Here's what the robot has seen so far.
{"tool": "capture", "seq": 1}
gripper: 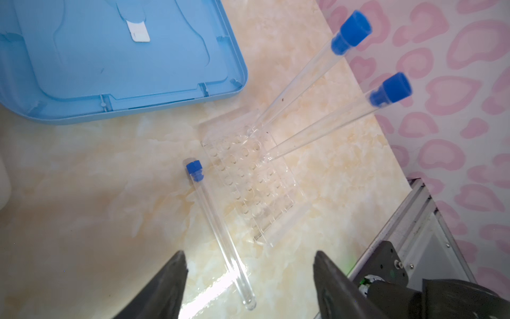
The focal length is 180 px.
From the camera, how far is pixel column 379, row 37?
Around 15.8 inches.
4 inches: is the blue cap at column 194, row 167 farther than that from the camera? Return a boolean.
True
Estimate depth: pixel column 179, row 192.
Somewhere near 7.6 inches.
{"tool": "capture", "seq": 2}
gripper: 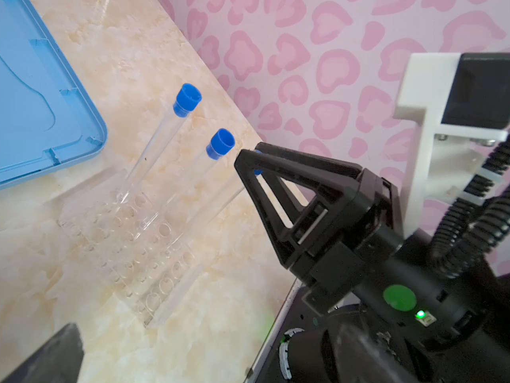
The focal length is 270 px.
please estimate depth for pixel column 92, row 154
Close to 10.7 inches.
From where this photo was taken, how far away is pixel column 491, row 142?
Pixel column 491, row 142 sits about 5.5 inches away.
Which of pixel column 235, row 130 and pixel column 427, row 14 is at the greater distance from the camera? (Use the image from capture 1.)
The farther one is pixel column 427, row 14.
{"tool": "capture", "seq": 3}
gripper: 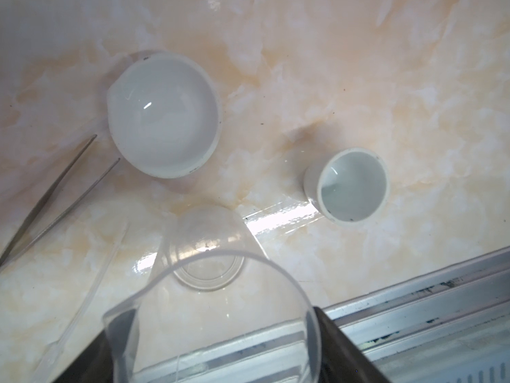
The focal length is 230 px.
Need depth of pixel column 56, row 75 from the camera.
The camera is 4.9 inches from pixel column 56, row 75.
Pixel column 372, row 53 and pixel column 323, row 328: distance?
6.8 inches
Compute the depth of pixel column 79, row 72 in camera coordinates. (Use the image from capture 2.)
12.4 inches.
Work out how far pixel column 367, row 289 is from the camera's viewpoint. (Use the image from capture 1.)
Around 9.6 inches.
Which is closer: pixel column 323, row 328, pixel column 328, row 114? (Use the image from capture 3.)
pixel column 323, row 328
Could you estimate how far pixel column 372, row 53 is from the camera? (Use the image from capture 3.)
Looks like 6.9 inches.
